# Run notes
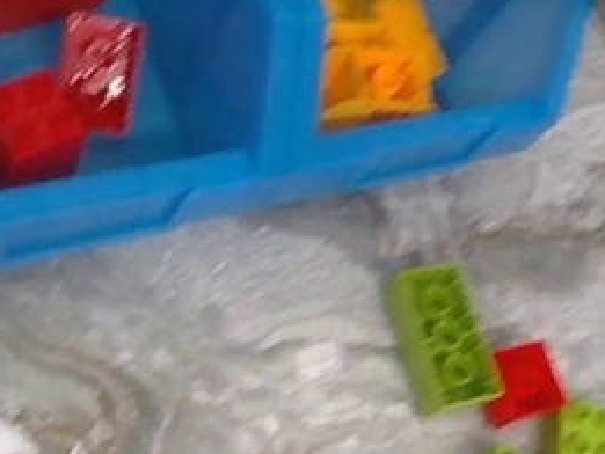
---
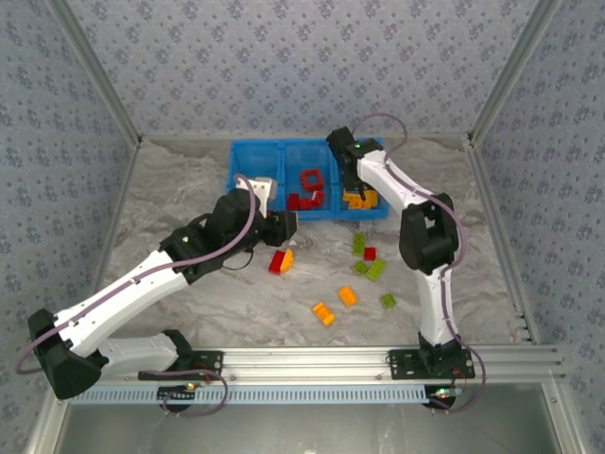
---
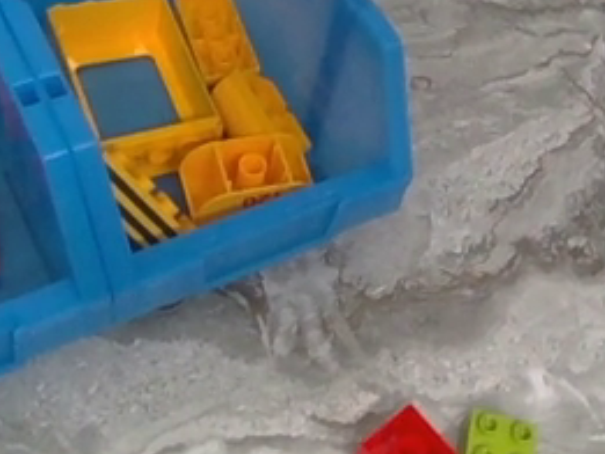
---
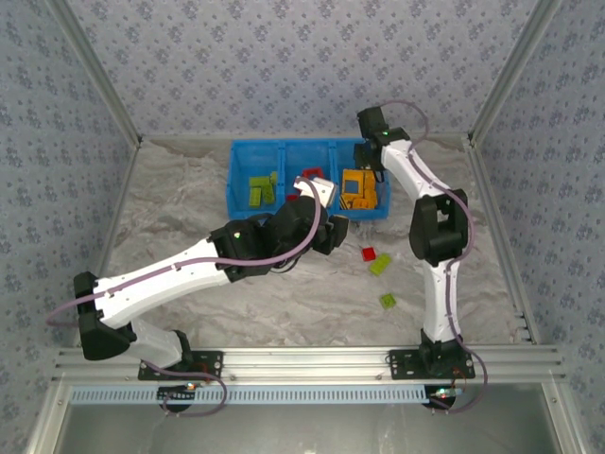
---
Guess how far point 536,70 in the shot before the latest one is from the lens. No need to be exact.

56 cm.

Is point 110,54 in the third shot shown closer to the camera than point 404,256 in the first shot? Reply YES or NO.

NO.

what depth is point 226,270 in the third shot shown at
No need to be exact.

42 cm.

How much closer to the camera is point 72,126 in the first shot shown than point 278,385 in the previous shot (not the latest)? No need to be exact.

7 cm.

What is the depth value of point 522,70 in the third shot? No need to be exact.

56 cm.

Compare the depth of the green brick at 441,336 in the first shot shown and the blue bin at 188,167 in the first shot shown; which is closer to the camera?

The blue bin.

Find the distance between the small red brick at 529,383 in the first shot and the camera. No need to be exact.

40 cm.

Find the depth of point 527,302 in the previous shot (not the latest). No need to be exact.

47 cm.

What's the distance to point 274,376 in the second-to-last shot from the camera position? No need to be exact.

43 cm.

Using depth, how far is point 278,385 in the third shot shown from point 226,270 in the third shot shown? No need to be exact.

6 cm.

